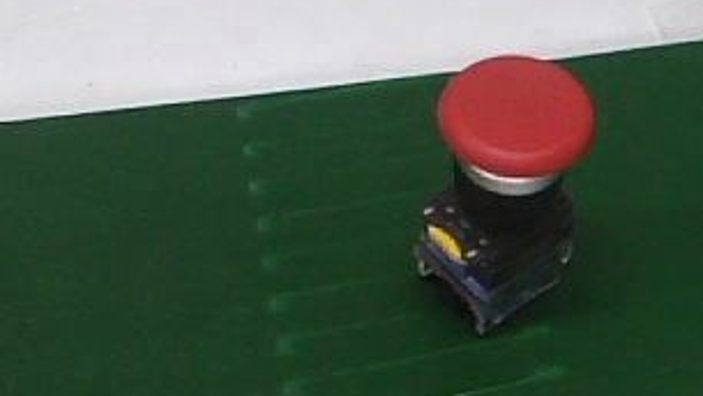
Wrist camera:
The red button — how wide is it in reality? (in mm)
38
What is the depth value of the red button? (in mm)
274
